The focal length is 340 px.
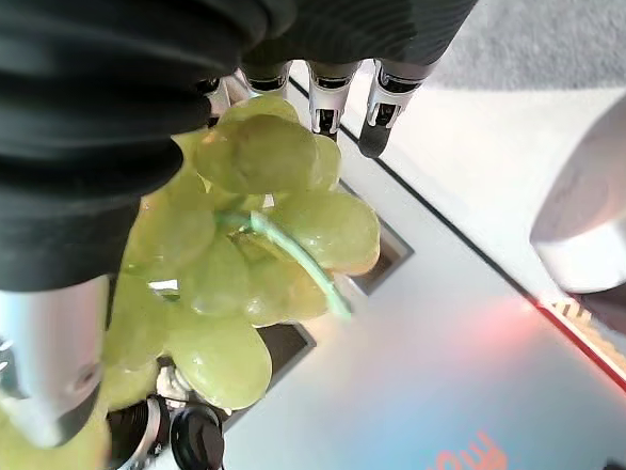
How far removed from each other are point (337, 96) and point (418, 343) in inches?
51.53

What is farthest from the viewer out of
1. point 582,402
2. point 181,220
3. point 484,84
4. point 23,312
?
point 582,402

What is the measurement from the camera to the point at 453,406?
1.226 metres

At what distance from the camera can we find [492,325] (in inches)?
53.36

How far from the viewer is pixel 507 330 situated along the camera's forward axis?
135.5 centimetres

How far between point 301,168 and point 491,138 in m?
1.124

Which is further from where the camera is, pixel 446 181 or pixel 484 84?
pixel 446 181

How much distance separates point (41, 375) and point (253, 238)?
0.075 meters

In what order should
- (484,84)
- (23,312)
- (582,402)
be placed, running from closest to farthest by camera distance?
(23,312)
(484,84)
(582,402)

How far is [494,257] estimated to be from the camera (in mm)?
1439

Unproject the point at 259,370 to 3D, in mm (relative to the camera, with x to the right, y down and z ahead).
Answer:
(-19, 48, 116)

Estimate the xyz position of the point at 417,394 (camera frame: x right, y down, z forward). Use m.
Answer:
(0.379, 0.582, 1.227)

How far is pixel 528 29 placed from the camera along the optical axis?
79.0 centimetres

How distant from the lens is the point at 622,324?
0.232 metres

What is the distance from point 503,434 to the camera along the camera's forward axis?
3.965 ft

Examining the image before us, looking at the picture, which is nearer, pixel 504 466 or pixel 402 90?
pixel 402 90

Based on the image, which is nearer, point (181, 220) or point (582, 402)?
point (181, 220)

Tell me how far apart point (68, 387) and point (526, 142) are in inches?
45.83

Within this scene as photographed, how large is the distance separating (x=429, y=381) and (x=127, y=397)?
51.42 inches

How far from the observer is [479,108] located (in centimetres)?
102.4

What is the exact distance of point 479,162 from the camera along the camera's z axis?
1163 mm

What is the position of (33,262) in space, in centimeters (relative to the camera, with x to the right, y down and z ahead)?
(-5.1, 0.5, 5.9)
